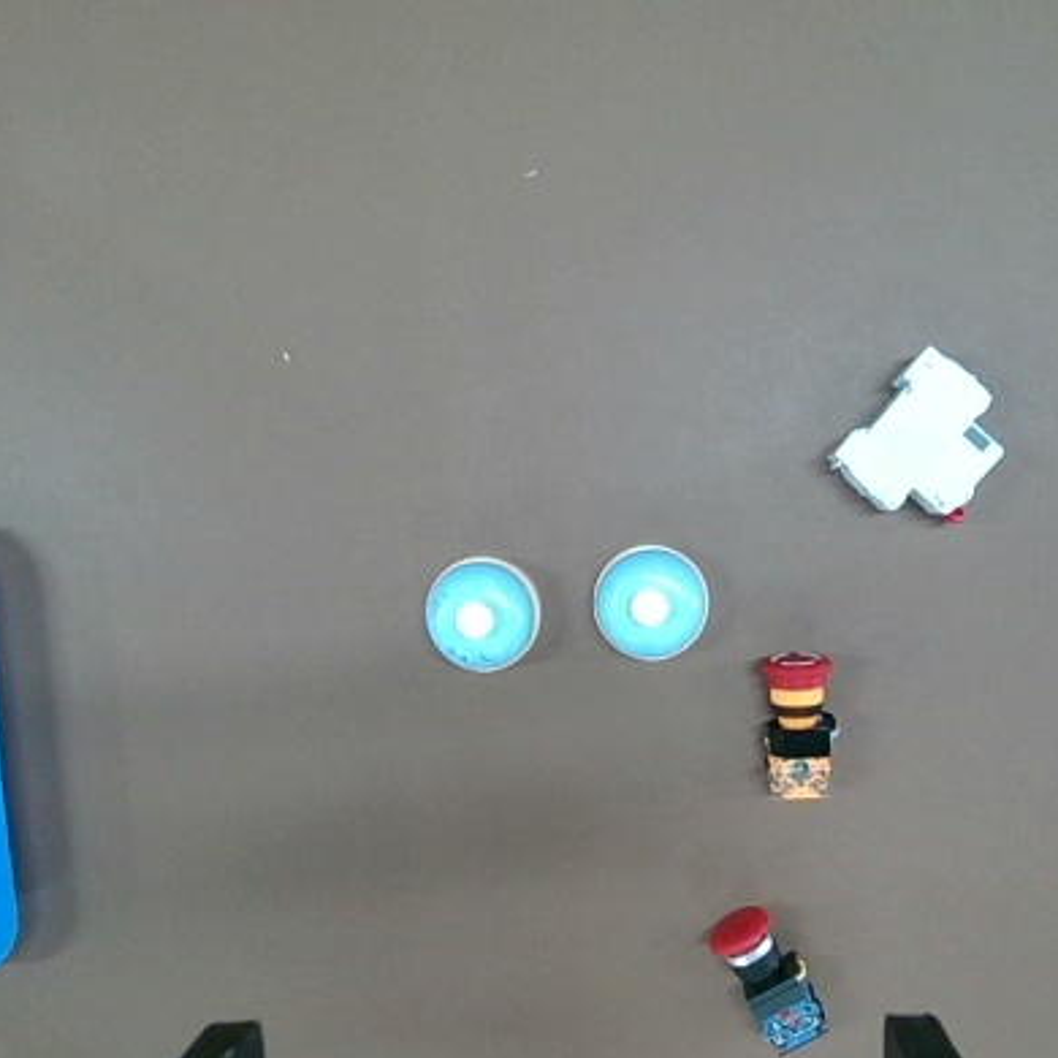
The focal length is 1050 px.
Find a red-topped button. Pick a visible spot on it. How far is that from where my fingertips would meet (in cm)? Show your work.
Where the fingertips would meet: pixel (575, 1037), depth: about 16.4 cm
Red-topped button: pixel (741, 929), depth: about 59.3 cm
Ahead = object depth - fingertip depth = 59.3 - 16.4 = 42.9 cm
Right of the fingertips: about 6.6 cm
Down from the fingertips: about 9.5 cm
Total distance = sqrt(ahead^2 + right^2 + down^2) = sqrt(42.9^2 + 6.6^2 + 9.5^2) = 44.4 cm
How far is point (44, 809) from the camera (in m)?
0.625
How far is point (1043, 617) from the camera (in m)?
0.582
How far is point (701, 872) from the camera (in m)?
0.612
